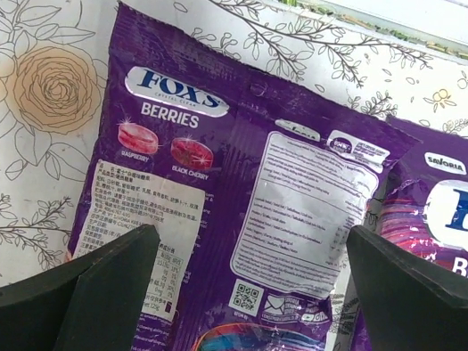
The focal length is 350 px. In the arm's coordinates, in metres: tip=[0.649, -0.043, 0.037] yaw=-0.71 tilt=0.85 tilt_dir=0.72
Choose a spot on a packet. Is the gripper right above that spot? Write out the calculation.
Packet: pixel (463, 208)
Where the gripper would land: (251, 231)
Gap right in the image: about 0.105 m
Gap up in the image: about 0.008 m
Image right, in the arm's axes = (cos(yaw), sin(yaw)) = (cos(-0.71), sin(-0.71)) = (0.758, -0.652)
Image up, in the arm's axes = (-sin(yaw), cos(yaw)) = (0.652, 0.758)
Move = gap right * image right + gap up * image up = 0.105 * (0.758, -0.652) + 0.008 * (0.652, 0.758) = (0.085, -0.062) m
New position = tip + move = (0.649, -0.043) + (0.085, -0.062) = (0.734, -0.105) m
Length of the move = sqrt(0.085^2 + (-0.062)^2) = 0.105 m
Lined up (within 0.02 m)? 0.105 >= 0.02, so no
